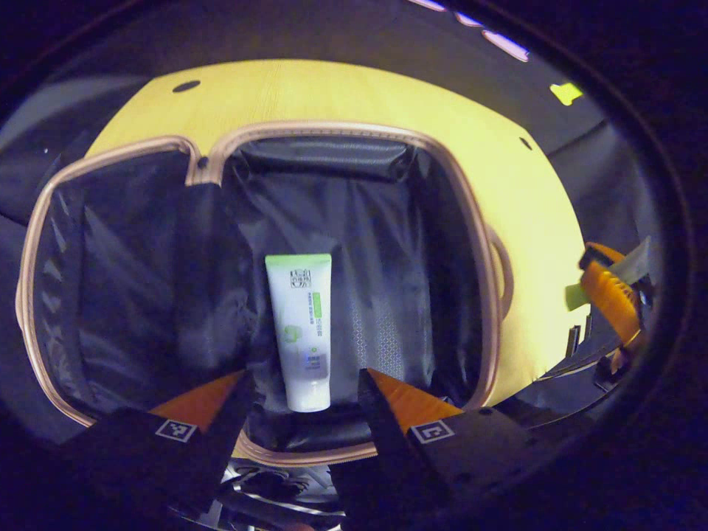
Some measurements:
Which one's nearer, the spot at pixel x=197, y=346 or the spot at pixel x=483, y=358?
The spot at pixel x=197, y=346
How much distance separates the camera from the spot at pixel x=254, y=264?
19.1 centimeters
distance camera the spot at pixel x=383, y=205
24.5 centimeters
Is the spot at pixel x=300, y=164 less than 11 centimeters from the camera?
No
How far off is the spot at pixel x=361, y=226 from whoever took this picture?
23.5 centimeters
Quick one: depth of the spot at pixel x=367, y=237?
23.5 centimeters
